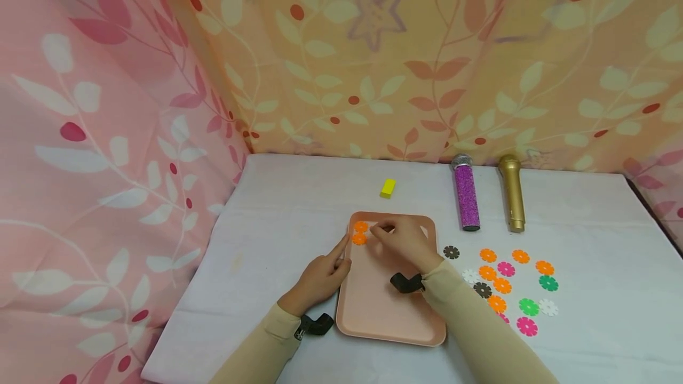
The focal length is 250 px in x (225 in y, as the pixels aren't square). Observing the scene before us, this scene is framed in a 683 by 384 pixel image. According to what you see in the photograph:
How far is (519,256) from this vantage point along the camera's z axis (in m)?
0.527

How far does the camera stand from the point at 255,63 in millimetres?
492

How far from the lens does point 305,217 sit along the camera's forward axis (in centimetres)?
60.5

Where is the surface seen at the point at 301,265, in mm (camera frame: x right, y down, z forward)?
(-91, 179, 548)

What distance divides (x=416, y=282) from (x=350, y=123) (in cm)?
41.9

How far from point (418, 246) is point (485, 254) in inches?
8.13

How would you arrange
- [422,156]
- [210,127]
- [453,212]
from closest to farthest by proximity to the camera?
[210,127]
[453,212]
[422,156]

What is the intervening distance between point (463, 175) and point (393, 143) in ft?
0.641

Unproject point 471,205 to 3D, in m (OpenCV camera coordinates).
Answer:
(0.296, 0.034, 0.573)

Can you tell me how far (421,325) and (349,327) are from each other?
0.129 metres

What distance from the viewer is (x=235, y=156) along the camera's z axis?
2.104 feet

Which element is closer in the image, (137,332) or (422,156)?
(137,332)

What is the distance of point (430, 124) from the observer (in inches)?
22.67

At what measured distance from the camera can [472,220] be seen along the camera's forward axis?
55.3 cm

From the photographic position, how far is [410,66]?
47.8cm

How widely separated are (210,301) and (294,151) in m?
0.470

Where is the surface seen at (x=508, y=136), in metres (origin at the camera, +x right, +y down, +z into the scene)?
(0.401, -0.148, 0.604)

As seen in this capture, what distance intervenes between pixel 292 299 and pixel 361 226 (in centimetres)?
23.5

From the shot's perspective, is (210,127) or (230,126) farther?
(230,126)

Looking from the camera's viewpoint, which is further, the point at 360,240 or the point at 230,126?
the point at 230,126

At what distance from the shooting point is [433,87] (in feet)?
1.643

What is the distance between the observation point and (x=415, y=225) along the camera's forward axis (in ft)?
1.503

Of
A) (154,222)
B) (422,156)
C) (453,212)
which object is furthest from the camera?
(422,156)
